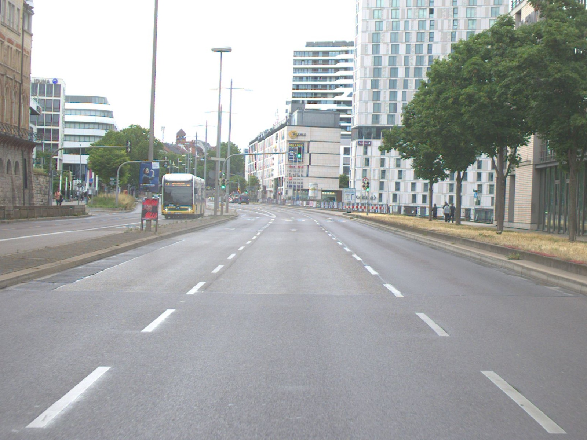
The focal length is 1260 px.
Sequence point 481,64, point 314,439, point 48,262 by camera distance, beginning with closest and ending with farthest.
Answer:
point 314,439 → point 48,262 → point 481,64

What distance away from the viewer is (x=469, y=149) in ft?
237

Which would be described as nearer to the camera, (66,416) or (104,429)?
(104,429)

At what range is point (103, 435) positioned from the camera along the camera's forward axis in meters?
8.14

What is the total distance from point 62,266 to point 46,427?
17.2 metres

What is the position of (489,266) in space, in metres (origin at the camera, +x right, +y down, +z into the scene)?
(4.64, 1.10, 29.75)

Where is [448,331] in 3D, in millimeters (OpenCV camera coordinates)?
(1837, 1309, 14844)

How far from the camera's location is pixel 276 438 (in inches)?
315

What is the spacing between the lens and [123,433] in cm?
825

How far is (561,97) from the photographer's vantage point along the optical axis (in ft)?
144

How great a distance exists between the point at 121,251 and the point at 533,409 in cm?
2482

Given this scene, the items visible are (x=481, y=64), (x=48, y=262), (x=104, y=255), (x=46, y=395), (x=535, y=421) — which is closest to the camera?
(x=535, y=421)

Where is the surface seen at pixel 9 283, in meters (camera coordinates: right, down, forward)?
(-4.71, 1.05, 20.87)

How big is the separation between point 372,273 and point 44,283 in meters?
7.67

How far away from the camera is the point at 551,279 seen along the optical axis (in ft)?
82.9

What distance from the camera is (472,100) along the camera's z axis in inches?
2271

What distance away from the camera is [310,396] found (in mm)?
9838

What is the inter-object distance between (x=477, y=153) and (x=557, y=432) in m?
64.6

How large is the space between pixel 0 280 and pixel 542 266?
11.7 m

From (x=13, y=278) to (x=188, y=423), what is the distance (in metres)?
13.3

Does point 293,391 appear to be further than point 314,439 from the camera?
Yes

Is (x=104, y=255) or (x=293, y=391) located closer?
(x=293, y=391)

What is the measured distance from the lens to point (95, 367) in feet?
37.3
